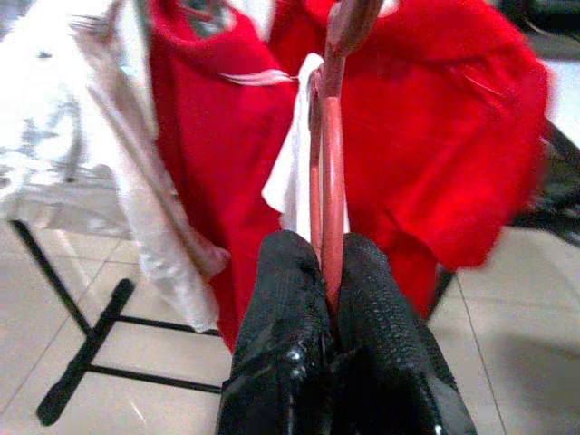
For this image, is pixel (227, 31) less than 400 millimetres away from the camera?
Answer: Yes.
Pixel (142, 200) — depth? (Unit: millimetres)
Answer: 345
what depth is pixel (465, 131) at
(Unit: millimetres)
Answer: 293
Quick one: how much further out is pixel (84, 219) than pixel (188, 62)? (Unit: millimetres)
Answer: 78
Determine whether pixel (200, 396) is positioned at a distance of less than 1000 millimetres from the camera.
Answer: Yes.
How far away from the viewer does pixel (161, 57) sit? (Unit: millimetres)
Answer: 362
